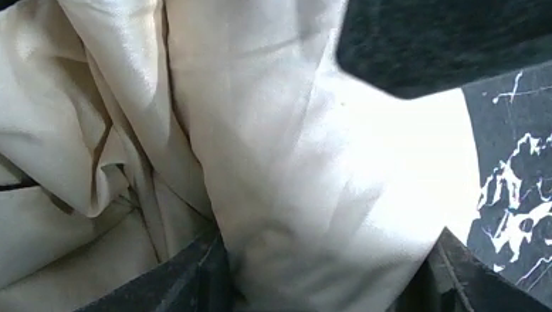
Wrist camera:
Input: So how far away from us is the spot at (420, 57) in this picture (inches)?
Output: around 3.0 inches
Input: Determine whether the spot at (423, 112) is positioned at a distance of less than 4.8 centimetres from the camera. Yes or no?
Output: no
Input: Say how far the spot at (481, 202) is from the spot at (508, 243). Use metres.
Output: around 0.027 metres
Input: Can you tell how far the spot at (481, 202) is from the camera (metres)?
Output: around 0.220 metres
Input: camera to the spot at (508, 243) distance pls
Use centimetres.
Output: around 23.3 centimetres
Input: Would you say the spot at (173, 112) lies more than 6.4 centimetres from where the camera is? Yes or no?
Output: yes
